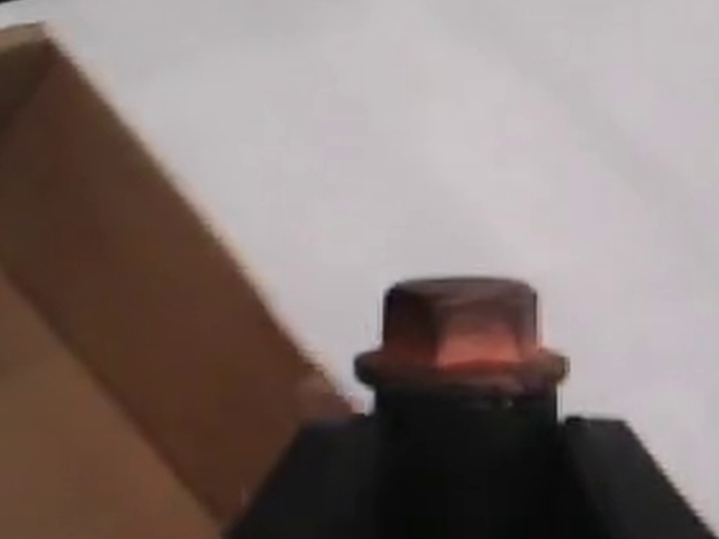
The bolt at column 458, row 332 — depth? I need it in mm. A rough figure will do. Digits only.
109
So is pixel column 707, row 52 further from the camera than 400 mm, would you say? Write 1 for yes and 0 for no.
1
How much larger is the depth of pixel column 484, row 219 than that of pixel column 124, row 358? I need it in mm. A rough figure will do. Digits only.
141
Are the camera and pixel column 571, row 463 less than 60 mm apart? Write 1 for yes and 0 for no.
0
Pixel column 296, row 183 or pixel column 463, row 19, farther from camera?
pixel column 463, row 19
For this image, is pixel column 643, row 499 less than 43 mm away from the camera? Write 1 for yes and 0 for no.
0
